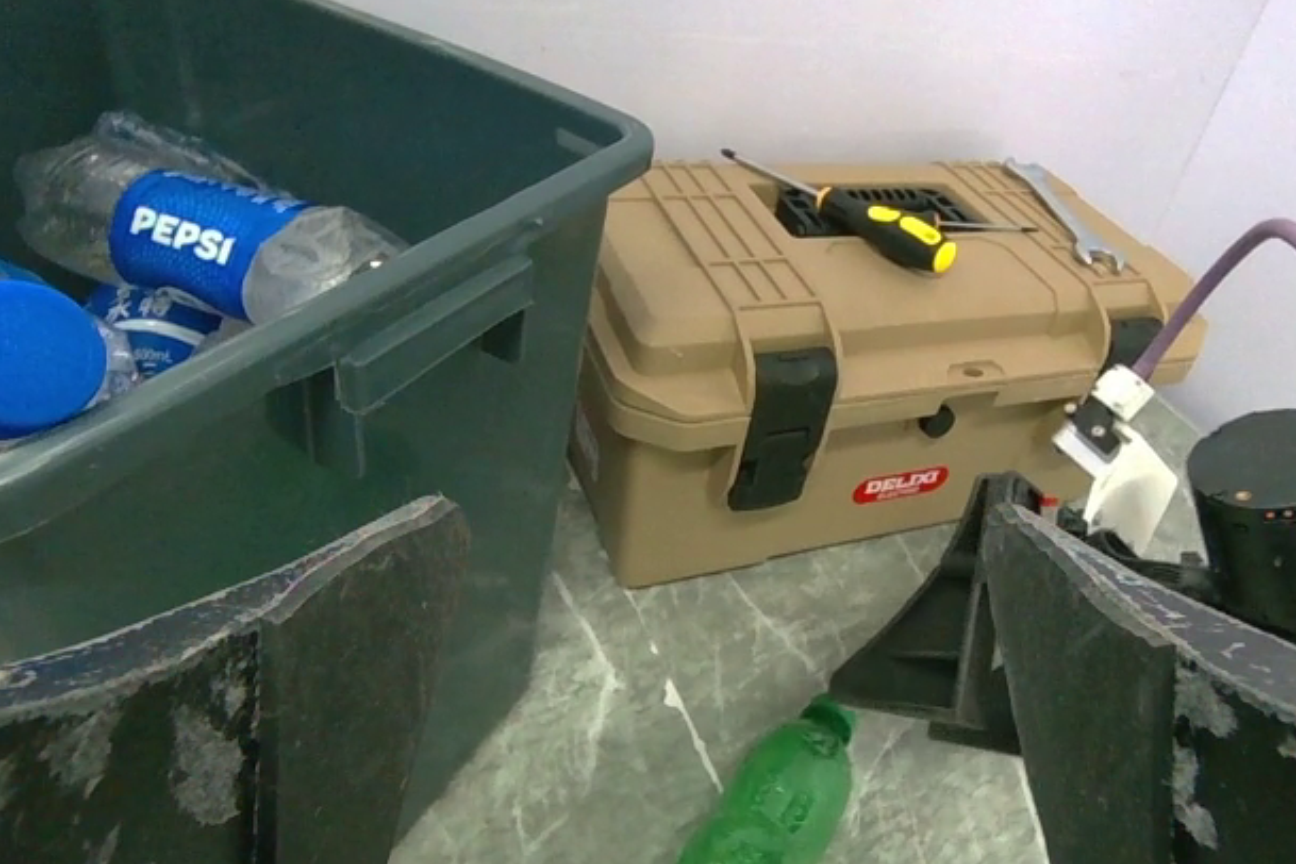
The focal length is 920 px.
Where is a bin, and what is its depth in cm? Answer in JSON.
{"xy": [375, 403], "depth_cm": 24.9}
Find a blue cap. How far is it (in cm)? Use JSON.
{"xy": [1, 356], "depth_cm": 17.7}
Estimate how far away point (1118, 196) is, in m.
0.909
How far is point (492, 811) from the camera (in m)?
0.482
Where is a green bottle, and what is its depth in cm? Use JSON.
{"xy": [752, 852], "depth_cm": 42.5}
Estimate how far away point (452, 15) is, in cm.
54.7
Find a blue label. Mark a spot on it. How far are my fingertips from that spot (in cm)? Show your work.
Where the fingertips would meet: at (721, 518), depth ~ 14.9 cm
Blue label: at (194, 224), depth ~ 37.8 cm
Ahead = object depth - fingertip depth = 37.8 - 14.9 = 22.9 cm
Right of the fingertips ~ -22.9 cm
Down from the fingertips ~ -9.5 cm
Straight-line distance = sqrt(ahead**2 + right**2 + down**2) = sqrt(22.9**2 + (-22.9)**2 + (-9.5)**2) = 33.8 cm
